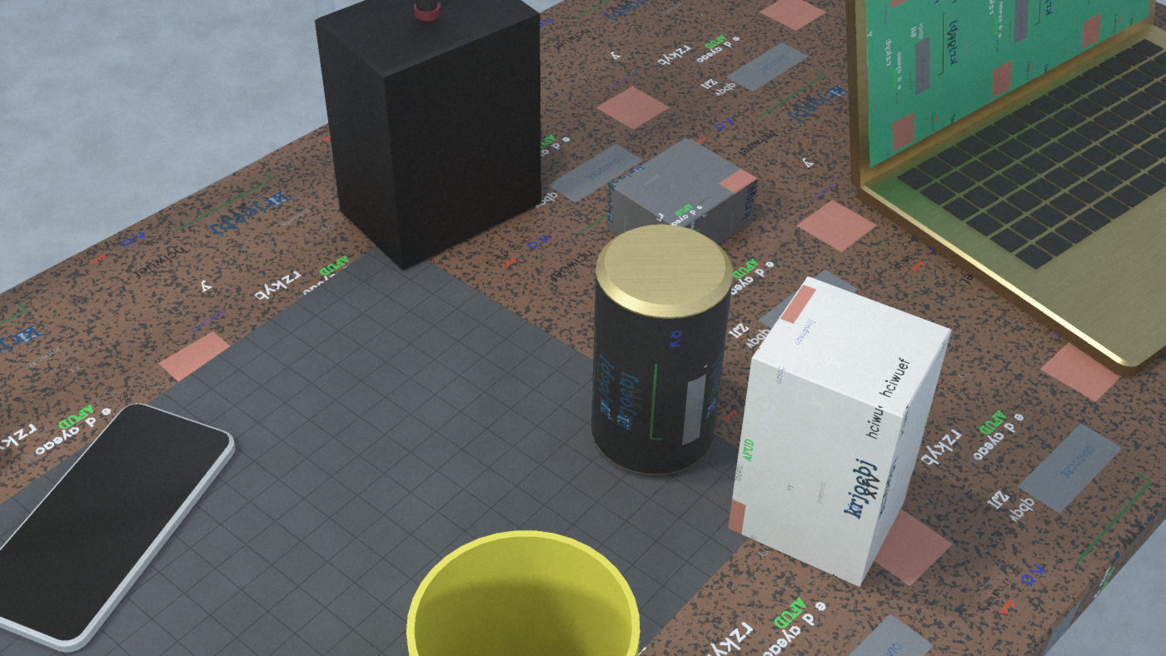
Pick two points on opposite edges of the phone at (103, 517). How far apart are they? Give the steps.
True size ≈ 14.2 cm
Edge pixels: (15, 633), (181, 417)
Size in pixels = sqrt((181 - 15)^2 + (633 - 417)^2) = 272 px
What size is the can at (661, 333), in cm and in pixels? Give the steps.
True size ≈ 13.2 cm
Edge pixels: (657, 475), (665, 225)
Size in pixels = sqrt((665 - 657)^2 + (475 - 225)^2) = 250 px
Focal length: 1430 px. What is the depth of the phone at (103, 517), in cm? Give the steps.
Depth = focal length * true size / size in pixels = 1430 * 14.2 / 272 = 74.7 cm
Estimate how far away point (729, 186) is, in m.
0.865
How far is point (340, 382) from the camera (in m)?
0.793
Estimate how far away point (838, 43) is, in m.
1.045
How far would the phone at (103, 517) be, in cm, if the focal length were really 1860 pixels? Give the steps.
Depth = focal length * true size / size in pixels = 1860 * 14.2 / 272 = 97.1 cm
